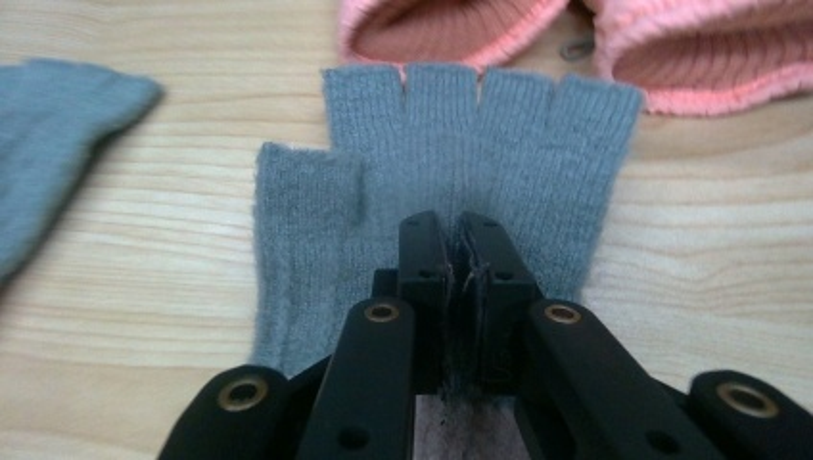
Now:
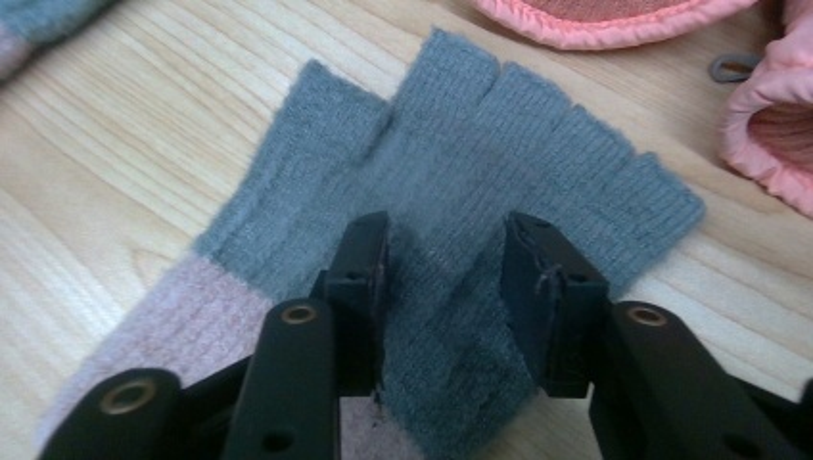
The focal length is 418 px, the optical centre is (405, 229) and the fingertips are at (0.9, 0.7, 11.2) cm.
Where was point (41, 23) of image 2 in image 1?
[3, 258]
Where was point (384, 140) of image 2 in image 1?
[364, 190]
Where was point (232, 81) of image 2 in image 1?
[210, 224]
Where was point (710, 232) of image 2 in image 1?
[636, 147]
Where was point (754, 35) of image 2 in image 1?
[573, 25]
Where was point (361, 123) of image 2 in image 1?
[342, 184]
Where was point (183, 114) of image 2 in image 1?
[178, 271]
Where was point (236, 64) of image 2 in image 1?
[207, 209]
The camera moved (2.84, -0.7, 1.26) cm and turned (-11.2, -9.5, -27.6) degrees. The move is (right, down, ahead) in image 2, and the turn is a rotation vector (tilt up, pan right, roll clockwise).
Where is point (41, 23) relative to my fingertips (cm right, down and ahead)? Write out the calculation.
Match in image 1: (3, 258)
Lens distortion: small
With the camera's turn undone = (3, 258) rotated by (11.2, 9.5, 27.6) degrees = (149, 21)
Shift in x = 149 - 41 = 108 px
Pixels from centre = 149 - 405 = -256 px
Depth = (focal length × move right - pixels from centre × move ahead) / shift = (418 × 2.84 - (-256) × 1.26) / 108 = (1187.12 - (-322.56)) / 108 = 1509.68 / 108 = 14.0 cm
Right of the camera = (x - centre x) × depth / focal length = (41 - 405) × 14.0 / 418 = -12.2 cm
Down from the camera = (y - centre y) × depth / focal length = (23 - 229) × 14.0 / 418 = -6.9 cm
Offset = (right, down, depth) - fingertips = (-12.2, -6.9, 14.0) - (0.9, 0.7, 11.2) = (-13.1, -7.6, 2.8) cm
Would closing now pinch that exact spot? no
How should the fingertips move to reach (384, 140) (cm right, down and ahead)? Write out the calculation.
Match in image 1: (364, 190)
Lens distortion: small
With the camera's turn undone = (364, 190) rotated by (11.2, 9.5, 27.6) degrees = (474, 109)
Shift in x = 474 - 384 = 90 px
Pixels from centre = 474 - 405 = 69 px
Depth = (focal length × move right - pixels from centre × move ahead) / shift = (418 × 2.84 - 69 × 1.26) / 90 = (1187.12 - 86.94) / 90 = 1100.18 / 90 = 12.2 cm
Right of the camera = (x - centre x) × depth / focal length = (384 - 405) × 12.2 / 418 = -0.6 cm
Down from the camera = (y - centre y) × depth / focal length = (140 - 229) × 12.2 / 418 = -2.6 cm
Offset = (right, down, depth) - fingertips = (-0.6, -2.6, 12.2) - (0.9, 0.7, 11.2) = (-1.5, -3.3, 1.0) cm
Would closing now pinch that exact spot? no
